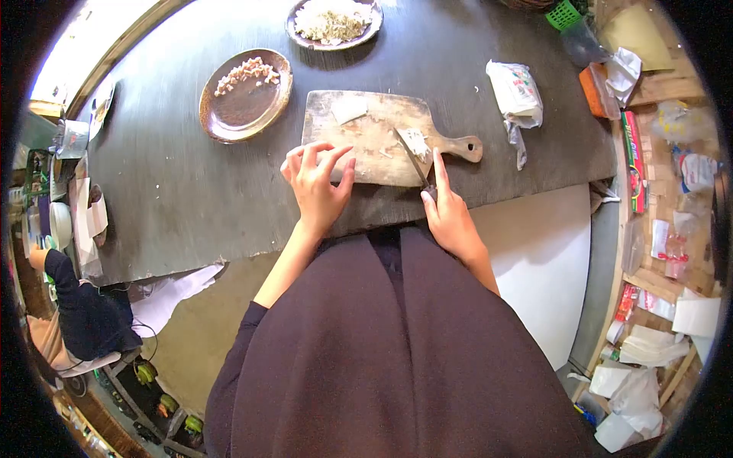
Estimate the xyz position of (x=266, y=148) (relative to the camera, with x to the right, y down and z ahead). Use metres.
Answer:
(-0.184, -0.137, 0.373)

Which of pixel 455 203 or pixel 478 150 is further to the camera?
pixel 478 150

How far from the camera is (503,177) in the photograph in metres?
0.406

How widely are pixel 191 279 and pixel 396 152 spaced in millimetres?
1148

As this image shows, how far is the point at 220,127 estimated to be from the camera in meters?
0.338

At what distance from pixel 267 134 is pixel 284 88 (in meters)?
0.088

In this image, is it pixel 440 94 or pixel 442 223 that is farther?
pixel 440 94

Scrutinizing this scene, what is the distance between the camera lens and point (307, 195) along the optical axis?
0.319m

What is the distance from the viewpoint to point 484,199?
1.353 ft

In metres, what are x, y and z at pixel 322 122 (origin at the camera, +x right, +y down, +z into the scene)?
(-0.080, -0.173, 0.360)

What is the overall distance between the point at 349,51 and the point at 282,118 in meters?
0.182

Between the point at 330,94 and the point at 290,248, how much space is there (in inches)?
10.31

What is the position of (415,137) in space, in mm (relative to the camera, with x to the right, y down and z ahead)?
(75, -150, 373)

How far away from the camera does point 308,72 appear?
358mm

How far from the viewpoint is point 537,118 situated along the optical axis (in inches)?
14.57

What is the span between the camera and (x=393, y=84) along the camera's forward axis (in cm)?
37.1

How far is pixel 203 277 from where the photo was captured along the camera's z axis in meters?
1.063

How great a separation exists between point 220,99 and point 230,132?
9.3cm

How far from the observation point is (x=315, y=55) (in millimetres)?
352

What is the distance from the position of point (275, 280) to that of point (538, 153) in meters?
0.576
